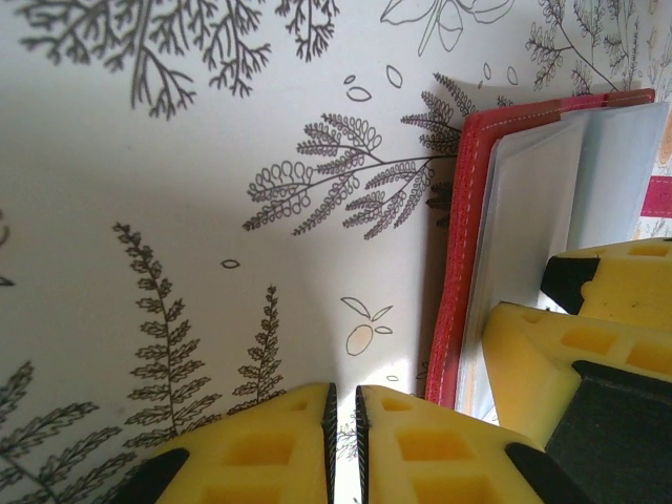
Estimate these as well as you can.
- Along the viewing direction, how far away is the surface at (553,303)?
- 6.0 in
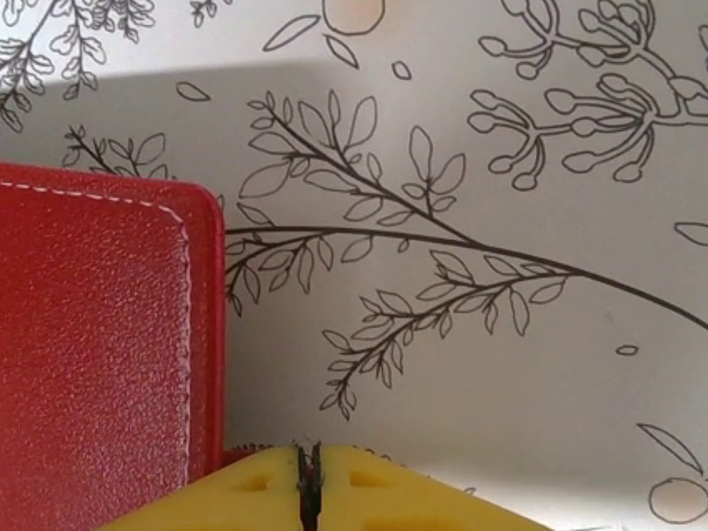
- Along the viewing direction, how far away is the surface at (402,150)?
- 3.8 in
